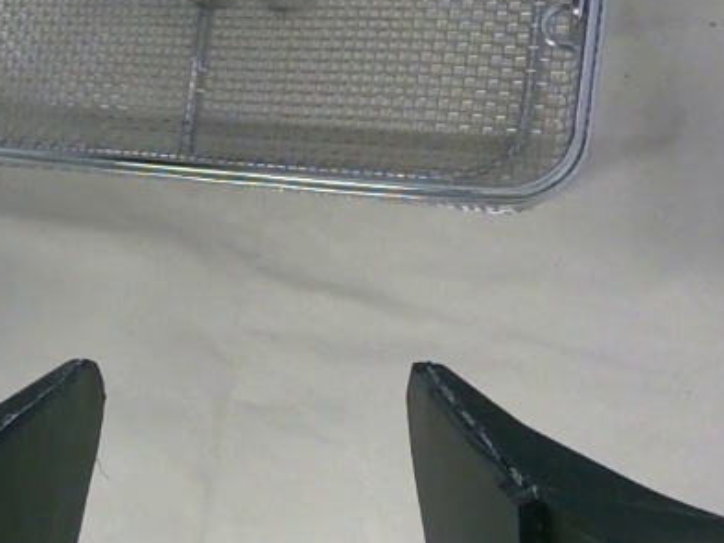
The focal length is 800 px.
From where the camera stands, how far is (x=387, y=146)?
1.183 ft

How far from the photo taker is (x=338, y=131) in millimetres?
365

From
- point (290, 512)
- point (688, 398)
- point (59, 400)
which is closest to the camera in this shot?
point (59, 400)

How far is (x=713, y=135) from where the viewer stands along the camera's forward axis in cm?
33.5

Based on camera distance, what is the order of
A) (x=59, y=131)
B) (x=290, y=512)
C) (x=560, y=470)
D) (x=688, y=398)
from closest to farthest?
(x=560, y=470), (x=688, y=398), (x=290, y=512), (x=59, y=131)

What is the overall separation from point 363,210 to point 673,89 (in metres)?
0.136

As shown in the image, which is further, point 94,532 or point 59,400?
point 94,532

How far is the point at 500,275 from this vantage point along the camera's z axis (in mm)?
347

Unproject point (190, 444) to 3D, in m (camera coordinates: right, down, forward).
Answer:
(-0.081, 0.081, 0.368)

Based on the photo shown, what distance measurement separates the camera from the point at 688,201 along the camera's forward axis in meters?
0.335

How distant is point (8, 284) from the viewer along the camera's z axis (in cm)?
39.3

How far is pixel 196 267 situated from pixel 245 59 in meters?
0.102

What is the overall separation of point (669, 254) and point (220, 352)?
19.8 cm

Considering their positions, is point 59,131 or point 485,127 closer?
point 485,127

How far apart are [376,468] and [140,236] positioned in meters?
0.156

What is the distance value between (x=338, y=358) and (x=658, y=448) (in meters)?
0.135

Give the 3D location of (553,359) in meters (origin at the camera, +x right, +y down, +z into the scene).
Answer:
(0.078, 0.037, 0.340)

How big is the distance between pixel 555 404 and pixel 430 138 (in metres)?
0.125

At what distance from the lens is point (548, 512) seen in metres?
0.077

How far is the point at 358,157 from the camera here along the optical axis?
363mm

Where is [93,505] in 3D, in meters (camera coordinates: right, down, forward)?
(-0.131, 0.114, 0.376)

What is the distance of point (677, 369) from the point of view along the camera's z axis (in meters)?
0.331

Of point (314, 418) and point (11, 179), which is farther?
point (11, 179)
